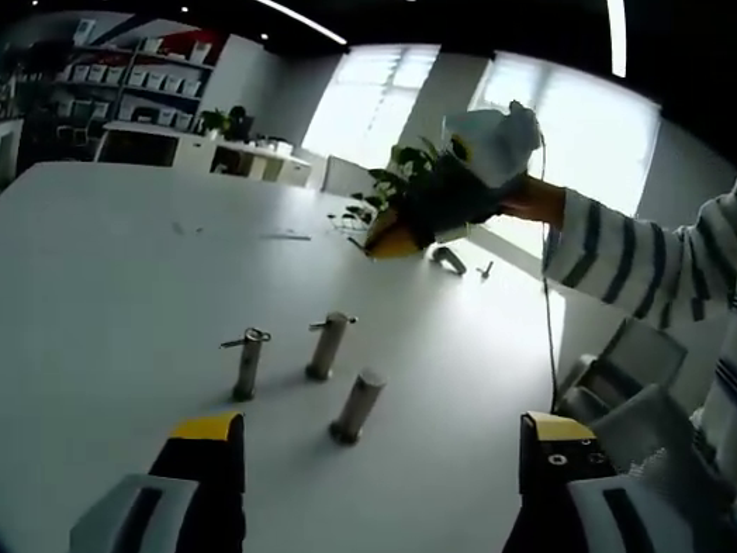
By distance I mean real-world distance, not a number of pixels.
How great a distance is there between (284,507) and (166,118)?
5.427 meters

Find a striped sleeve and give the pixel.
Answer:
[673, 265]

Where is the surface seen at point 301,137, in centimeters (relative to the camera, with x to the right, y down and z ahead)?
(-104.7, -217.4, 420.0)

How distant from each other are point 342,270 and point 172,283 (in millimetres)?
307

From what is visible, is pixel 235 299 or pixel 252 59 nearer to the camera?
pixel 235 299

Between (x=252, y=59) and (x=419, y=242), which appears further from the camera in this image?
(x=252, y=59)

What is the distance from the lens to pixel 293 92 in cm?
441.1

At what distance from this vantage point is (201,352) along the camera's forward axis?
0.757ft

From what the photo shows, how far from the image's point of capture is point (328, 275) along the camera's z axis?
1.647 ft

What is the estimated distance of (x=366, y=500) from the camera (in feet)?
0.541

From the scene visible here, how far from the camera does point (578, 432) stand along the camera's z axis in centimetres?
7.6

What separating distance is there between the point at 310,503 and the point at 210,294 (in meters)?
0.254

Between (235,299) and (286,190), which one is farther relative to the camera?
(286,190)

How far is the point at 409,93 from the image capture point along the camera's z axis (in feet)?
9.864

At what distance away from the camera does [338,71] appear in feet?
12.333

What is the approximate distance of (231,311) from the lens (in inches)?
11.96

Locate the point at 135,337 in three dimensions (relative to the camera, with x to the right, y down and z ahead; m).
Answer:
(-0.211, 0.052, 0.204)

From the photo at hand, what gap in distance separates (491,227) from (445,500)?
2547mm
